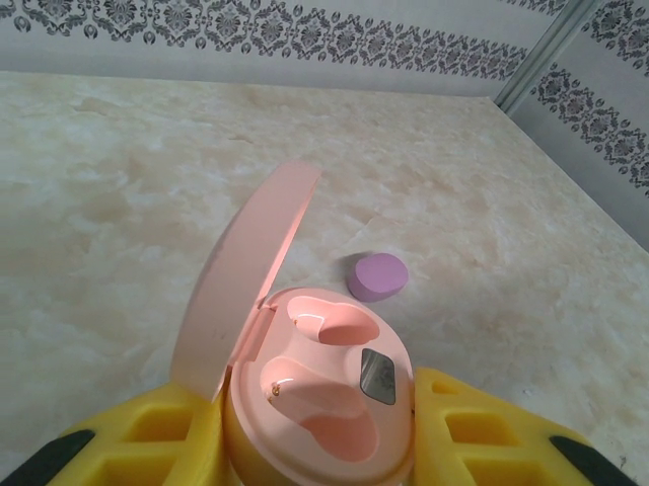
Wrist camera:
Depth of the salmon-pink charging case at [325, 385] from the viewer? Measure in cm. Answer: Roughly 8.3 centimetres
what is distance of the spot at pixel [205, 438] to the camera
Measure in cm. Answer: Roughly 6.2 centimetres
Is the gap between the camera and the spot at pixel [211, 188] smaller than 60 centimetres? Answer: Yes
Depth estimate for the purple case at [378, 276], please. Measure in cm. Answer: Roughly 37.3 centimetres
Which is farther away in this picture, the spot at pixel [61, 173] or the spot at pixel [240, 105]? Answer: The spot at pixel [240, 105]
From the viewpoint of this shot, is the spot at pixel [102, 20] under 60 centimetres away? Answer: Yes
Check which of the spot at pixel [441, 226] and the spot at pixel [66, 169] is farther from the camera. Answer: The spot at pixel [441, 226]
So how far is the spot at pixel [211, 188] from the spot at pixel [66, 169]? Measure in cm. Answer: Roughly 12.8 centimetres
